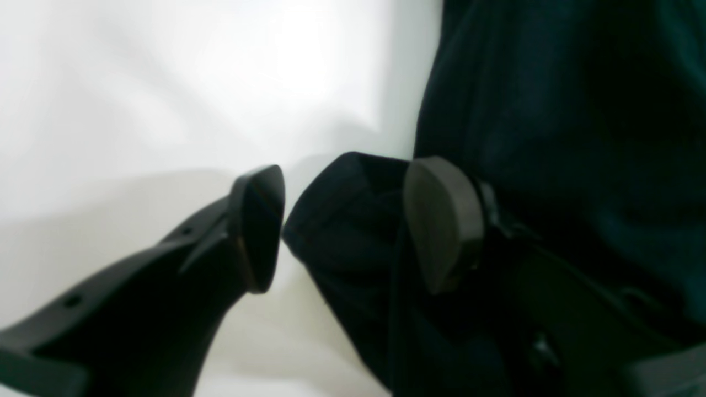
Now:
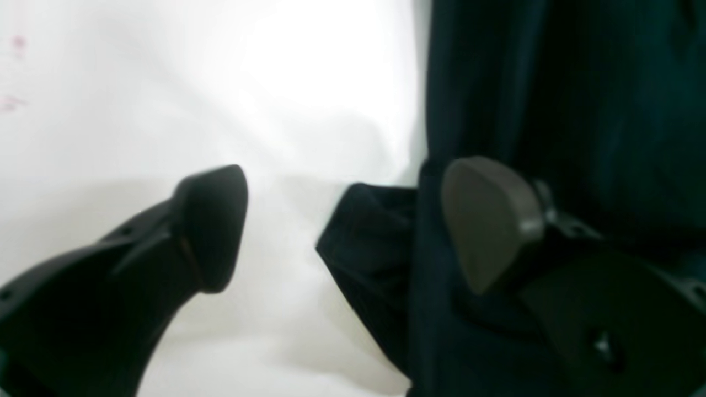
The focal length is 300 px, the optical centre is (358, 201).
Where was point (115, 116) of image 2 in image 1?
[30, 105]
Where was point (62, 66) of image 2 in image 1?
out of view
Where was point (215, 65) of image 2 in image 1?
[160, 41]
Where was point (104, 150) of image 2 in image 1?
[17, 149]
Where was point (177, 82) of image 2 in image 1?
[110, 62]
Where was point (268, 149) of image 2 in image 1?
[232, 150]
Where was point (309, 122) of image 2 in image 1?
[284, 118]
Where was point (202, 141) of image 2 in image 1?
[146, 140]
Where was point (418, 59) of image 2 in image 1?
[421, 41]
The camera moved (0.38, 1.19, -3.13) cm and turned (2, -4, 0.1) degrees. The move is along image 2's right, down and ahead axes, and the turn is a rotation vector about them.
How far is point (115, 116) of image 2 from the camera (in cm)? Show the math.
Same point in image 1: (30, 105)
Lens distortion: too large to triangulate
Estimated depth ≈ 18.2 cm
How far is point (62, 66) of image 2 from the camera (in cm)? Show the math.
Same point in image 1: out of view, so can't triangulate
Estimated depth ≈ 18.1 cm
